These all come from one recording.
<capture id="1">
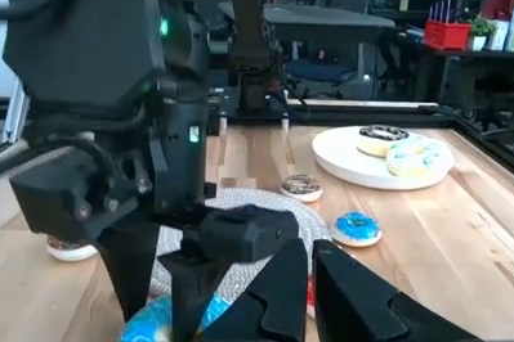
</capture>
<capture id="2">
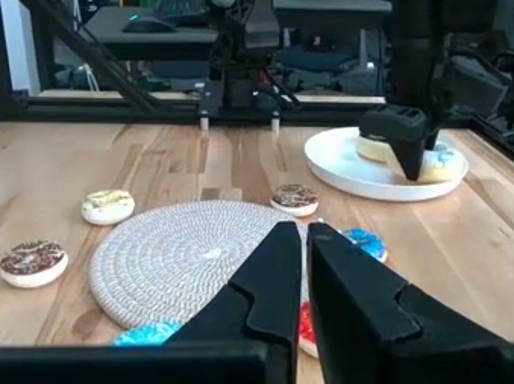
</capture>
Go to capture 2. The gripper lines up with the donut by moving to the left.
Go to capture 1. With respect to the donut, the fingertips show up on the left side of the frame.
